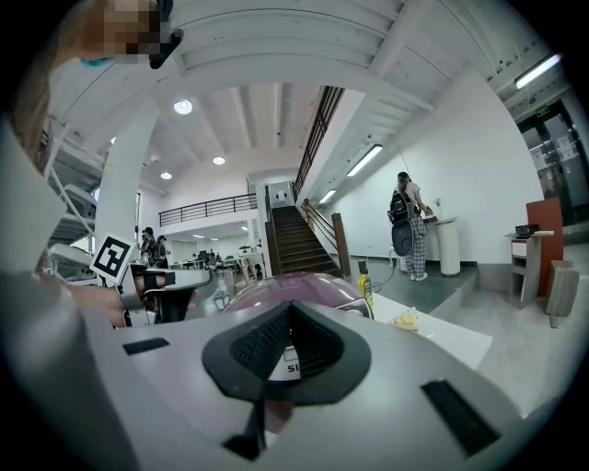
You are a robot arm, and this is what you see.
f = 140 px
Input: What's the camera depth reading for the surface at (225, 248)? Report lengths in metres. Answer in JSON.
Output: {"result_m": 7.17}
Input: Report the depth value at the surface at (393, 320). Report lengths in metres. Answer in JSON.
Output: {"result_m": 0.30}
Input: From the camera, how far is the surface at (340, 275)? Report lengths in metres. Answer in JSON.
Output: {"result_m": 2.68}
Input: Where along the depth axis is the surface at (381, 272), counting from the camera? Report lengths in metres. Answer in JSON.
Output: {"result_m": 2.35}
Input: Compare the surface at (210, 189) with the surface at (173, 288): which one is closer to the camera? Answer in JSON.
Output: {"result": "surface at (173, 288)"}
Input: The surface at (173, 288) and the surface at (225, 248): distance? Report lengths in metres. Answer in JSON.
Output: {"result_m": 7.96}
